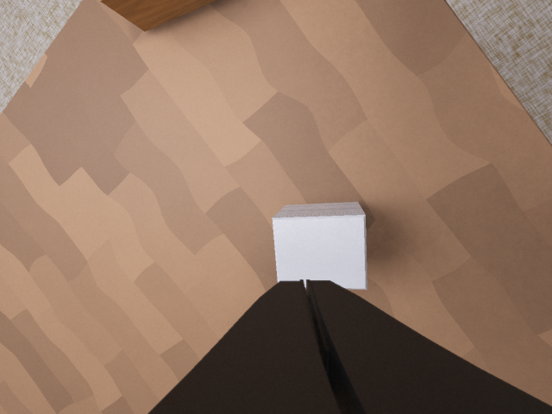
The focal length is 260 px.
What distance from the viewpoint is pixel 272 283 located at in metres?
0.23

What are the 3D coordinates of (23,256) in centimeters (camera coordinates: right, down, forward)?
(-27.2, 5.4, 28.1)

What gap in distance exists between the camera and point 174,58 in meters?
0.21

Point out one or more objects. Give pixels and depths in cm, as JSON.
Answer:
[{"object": "block", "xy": [322, 243], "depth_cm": 15.7}]

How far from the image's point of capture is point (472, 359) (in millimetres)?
200

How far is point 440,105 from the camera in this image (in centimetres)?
17.6

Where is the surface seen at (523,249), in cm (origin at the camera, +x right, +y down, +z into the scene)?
(17.1, 3.0, 18.0)

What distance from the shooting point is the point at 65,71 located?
0.23 meters

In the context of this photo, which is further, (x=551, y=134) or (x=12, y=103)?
(x=551, y=134)

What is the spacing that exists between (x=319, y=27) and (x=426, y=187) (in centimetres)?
13.6

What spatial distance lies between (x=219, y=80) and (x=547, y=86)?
0.86 metres

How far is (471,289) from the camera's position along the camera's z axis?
0.19 meters

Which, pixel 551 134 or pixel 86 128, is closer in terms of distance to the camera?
pixel 86 128

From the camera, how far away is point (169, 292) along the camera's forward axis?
0.25 meters

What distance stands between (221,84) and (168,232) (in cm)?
13.6

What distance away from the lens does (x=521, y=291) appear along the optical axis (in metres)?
0.18

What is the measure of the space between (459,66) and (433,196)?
0.281 ft

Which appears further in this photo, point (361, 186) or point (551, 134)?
point (551, 134)
